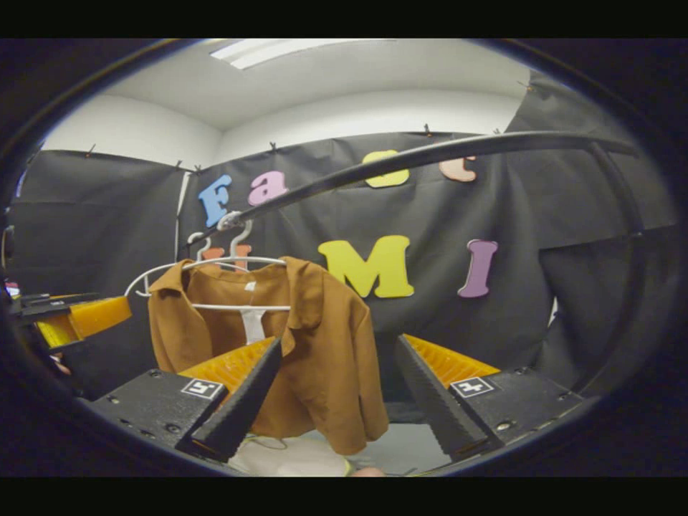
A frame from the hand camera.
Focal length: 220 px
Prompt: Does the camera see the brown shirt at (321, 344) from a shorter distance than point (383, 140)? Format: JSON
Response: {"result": true}

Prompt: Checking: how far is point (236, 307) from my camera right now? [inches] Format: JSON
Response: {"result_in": 12.3}

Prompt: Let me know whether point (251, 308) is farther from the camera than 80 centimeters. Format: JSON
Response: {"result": false}

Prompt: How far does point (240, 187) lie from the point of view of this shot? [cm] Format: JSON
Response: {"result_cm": 87.8}

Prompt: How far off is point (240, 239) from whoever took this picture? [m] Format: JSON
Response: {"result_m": 0.314}

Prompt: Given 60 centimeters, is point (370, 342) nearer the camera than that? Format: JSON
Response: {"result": true}

